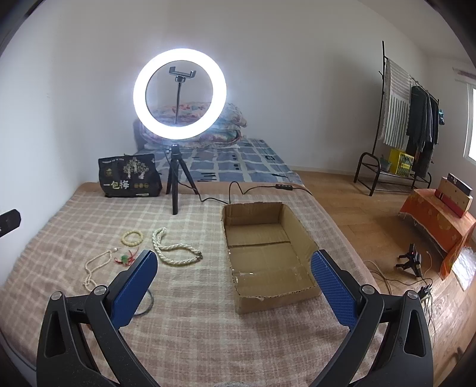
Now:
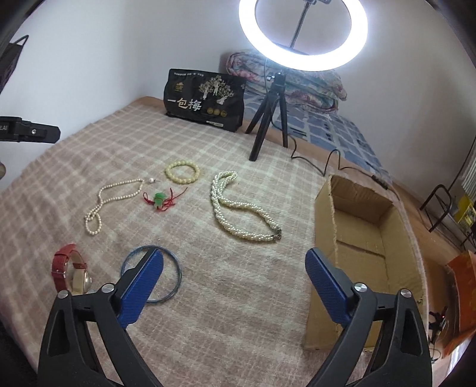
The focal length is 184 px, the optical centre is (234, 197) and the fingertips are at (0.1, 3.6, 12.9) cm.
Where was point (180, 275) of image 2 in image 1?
[152, 295]
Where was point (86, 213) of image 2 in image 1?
[83, 281]
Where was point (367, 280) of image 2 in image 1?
[276, 262]
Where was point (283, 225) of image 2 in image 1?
[202, 249]
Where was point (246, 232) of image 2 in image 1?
[180, 261]
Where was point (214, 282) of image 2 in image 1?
[171, 292]
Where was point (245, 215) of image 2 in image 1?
[178, 251]
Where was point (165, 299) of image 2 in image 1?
[148, 309]
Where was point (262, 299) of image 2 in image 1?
[201, 293]
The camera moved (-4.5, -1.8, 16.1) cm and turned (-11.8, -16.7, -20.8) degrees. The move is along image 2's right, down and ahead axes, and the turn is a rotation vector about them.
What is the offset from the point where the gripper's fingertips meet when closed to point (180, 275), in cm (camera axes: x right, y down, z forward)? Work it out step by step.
Same point in image 1: (152, 295)
Lens distortion: too large to triangulate
Estimated depth: about 17.8 cm
Right of the camera: about -5.8 cm
Down from the camera: about 8.3 cm
From the fingertips = (right, down, depth) - fingertips = (-5.8, 8.3, 17.8) - (0.1, 3.6, 12.9) = (-5.9, 4.7, 4.9) cm
Between the fingers? no
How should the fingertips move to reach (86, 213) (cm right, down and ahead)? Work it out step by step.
Same point in image 1: (83, 281)
Lens distortion: too large to triangulate
Estimated depth: about 20.4 cm
Right of the camera: about -21.7 cm
Down from the camera: about 2.3 cm
From the fingertips = (right, down, depth) - fingertips = (-21.7, 2.3, 20.4) - (0.1, 3.6, 12.9) = (-21.8, -1.3, 7.5) cm
Between the fingers? no
